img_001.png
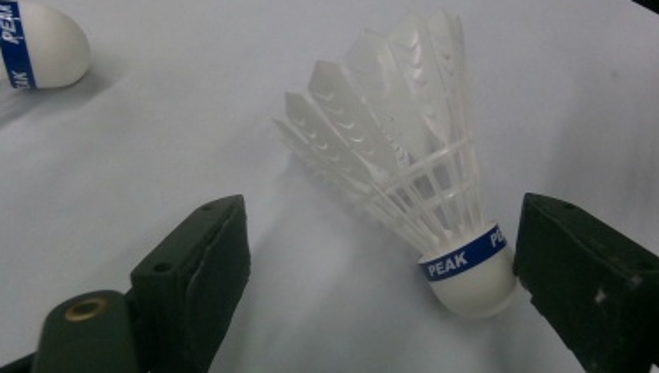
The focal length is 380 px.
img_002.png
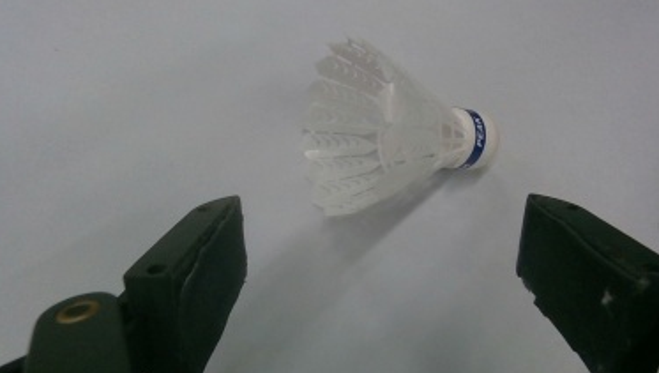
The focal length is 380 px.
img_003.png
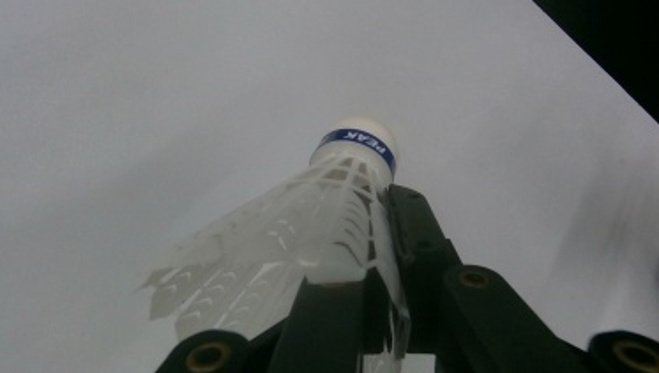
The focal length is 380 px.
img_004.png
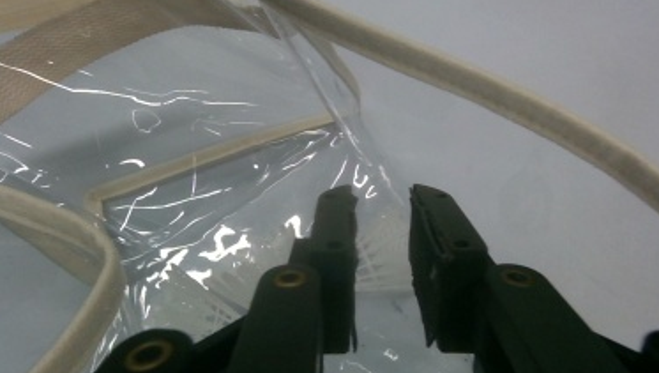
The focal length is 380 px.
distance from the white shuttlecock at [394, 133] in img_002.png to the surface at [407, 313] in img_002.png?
Around 6.8 centimeters.
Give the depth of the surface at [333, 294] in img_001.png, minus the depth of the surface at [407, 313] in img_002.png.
-2.4 centimeters.
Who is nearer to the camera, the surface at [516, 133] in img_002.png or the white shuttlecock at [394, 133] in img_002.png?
The white shuttlecock at [394, 133] in img_002.png.
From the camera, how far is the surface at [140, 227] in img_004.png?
Around 26.4 centimeters.
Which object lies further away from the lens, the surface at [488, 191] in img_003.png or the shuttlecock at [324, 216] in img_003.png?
The surface at [488, 191] in img_003.png.
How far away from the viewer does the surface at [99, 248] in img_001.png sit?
Around 11.2 centimeters.
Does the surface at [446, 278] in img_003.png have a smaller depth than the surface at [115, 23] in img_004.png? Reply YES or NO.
YES.
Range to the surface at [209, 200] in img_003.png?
Around 19.3 centimeters.
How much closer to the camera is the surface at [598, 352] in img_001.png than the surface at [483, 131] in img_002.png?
8.7 centimeters.
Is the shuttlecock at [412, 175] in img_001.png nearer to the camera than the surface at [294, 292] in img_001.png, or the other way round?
The shuttlecock at [412, 175] in img_001.png.
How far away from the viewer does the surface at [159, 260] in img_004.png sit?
Around 26.0 centimeters.
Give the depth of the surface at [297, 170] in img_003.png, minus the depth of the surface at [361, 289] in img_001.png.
9.6 centimeters.
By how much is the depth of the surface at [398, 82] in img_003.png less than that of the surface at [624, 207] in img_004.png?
8.8 centimeters.
